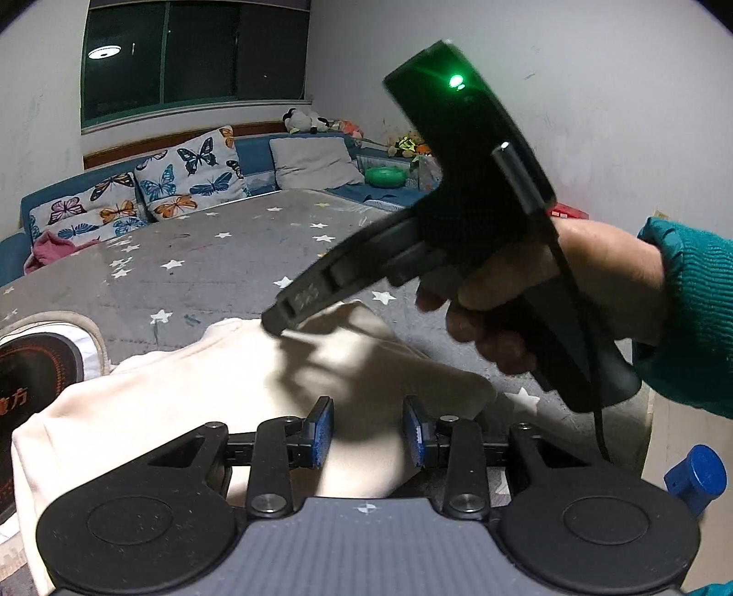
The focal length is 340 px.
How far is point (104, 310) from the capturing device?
261 mm

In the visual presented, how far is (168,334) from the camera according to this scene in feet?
0.782

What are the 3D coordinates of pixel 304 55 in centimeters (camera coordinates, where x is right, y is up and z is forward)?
(-62.0, 255.9, 247.8)

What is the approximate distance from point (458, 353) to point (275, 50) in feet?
10.884

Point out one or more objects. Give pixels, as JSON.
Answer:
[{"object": "teal sleeve", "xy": [697, 317]}]

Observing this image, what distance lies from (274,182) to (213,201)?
51.5 cm

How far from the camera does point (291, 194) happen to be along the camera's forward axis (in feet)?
2.049

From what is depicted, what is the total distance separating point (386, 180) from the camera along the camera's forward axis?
2.044 m

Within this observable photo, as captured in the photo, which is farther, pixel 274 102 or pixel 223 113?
pixel 274 102

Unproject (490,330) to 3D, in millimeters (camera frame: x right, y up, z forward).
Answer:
(55, -4, 146)

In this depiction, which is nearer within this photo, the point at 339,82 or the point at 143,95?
the point at 143,95

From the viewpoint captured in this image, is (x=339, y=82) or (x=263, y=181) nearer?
(x=263, y=181)

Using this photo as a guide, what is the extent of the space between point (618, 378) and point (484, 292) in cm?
7.7

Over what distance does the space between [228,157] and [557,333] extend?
6.553 ft

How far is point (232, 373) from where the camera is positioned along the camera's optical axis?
0.186 metres

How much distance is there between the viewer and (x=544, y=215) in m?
0.092

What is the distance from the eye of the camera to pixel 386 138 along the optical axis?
2352 mm

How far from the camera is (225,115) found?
2.112 meters
